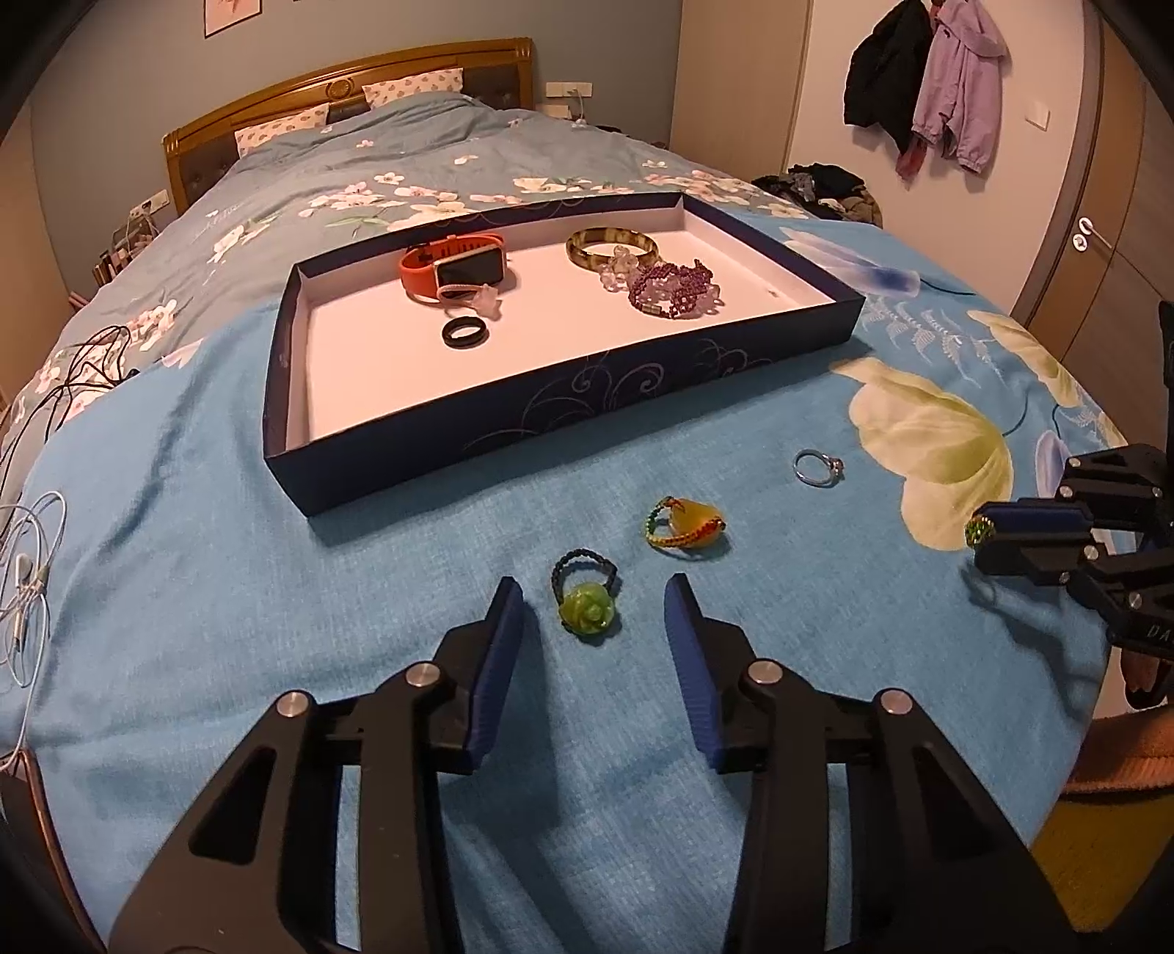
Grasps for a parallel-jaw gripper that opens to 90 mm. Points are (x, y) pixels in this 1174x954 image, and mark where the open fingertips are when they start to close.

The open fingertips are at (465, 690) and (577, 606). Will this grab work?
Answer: No

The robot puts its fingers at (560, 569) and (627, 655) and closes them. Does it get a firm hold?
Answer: Yes

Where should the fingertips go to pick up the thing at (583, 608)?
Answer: [[520, 605], [649, 619]]

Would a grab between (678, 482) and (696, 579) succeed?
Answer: Yes

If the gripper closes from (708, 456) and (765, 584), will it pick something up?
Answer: No

